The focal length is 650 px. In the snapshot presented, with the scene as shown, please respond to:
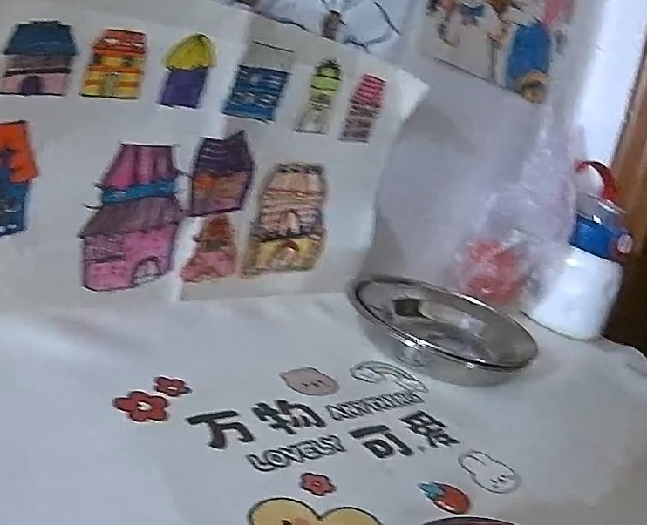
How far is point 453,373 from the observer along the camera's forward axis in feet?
1.62

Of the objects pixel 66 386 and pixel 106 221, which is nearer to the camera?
pixel 66 386

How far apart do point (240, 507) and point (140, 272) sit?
232 mm

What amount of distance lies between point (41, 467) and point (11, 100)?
0.22 m

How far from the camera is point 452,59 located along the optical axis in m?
0.61

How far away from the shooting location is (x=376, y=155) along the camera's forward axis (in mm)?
592

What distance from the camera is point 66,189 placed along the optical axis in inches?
15.98

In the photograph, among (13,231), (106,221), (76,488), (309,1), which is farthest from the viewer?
(309,1)

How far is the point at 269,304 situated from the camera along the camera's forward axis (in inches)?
21.21

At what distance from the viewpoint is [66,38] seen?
1.204 ft

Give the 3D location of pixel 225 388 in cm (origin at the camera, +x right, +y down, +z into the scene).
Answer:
(-6.0, 7.7, 39.0)

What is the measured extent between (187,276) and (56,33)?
0.703ft

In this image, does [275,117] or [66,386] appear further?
[275,117]

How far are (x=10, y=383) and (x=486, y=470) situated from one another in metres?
0.29

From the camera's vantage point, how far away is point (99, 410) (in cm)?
33.2

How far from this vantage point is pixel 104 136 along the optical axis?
41.0 cm

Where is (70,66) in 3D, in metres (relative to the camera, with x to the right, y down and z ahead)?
(-0.151, -0.130, 0.376)

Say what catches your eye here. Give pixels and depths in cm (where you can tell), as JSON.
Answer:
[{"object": "white cloth", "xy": [64, 474], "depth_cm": 27.4}, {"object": "steel plate", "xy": [442, 332]}]
